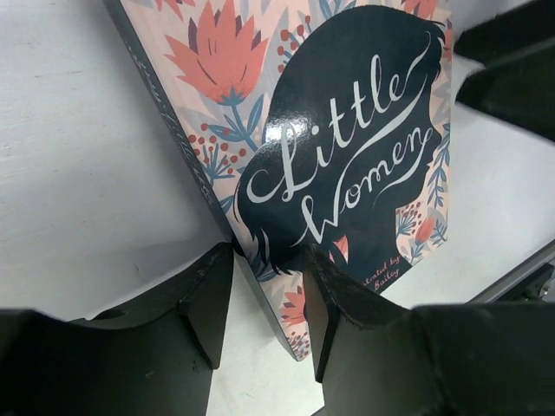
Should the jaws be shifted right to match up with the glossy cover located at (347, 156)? Yes
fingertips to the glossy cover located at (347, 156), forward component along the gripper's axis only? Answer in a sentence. The gripper's remaining advance to be level with the glossy cover located at (347, 156) is 3.1 centimetres.
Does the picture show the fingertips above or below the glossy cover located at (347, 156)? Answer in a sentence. In the picture, the fingertips are below the glossy cover located at (347, 156).
